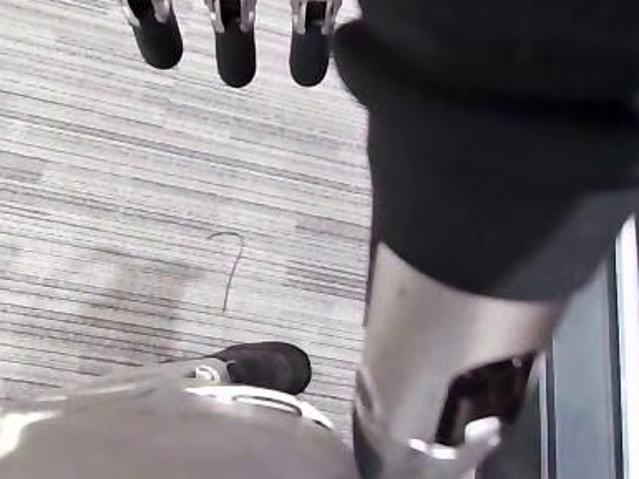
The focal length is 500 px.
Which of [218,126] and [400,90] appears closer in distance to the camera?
[400,90]

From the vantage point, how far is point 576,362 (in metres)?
0.525

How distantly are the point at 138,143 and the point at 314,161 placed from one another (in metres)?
0.225

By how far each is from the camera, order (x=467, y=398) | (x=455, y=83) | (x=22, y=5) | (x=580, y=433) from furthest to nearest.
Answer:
(x=22, y=5), (x=580, y=433), (x=467, y=398), (x=455, y=83)

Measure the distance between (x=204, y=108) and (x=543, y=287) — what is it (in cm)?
61.4

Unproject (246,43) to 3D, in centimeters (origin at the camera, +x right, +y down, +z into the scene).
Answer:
(-2.8, -7.4, 18.1)

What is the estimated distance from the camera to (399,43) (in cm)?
5.9

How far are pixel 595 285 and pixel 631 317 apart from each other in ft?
0.142

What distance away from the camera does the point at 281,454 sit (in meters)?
0.149

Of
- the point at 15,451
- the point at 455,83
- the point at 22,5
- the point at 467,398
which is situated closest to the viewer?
the point at 455,83

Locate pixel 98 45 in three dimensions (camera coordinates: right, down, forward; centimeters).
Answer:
(-28.7, -25.2, 61.5)

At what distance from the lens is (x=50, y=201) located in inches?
22.27

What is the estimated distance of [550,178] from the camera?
0.203 feet

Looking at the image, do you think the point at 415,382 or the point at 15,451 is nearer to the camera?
the point at 415,382

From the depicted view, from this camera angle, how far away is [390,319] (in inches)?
3.39

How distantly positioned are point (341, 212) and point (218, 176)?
16.4 centimetres

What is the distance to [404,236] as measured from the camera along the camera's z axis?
75 millimetres

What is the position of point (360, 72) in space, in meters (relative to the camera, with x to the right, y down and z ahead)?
(0.005, -0.022, 0.065)

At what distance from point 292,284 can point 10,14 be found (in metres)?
0.499

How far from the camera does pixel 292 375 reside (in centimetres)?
56.2

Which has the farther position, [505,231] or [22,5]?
[22,5]

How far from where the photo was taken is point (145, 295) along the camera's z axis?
571 millimetres

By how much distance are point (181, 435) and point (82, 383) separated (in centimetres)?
44.7
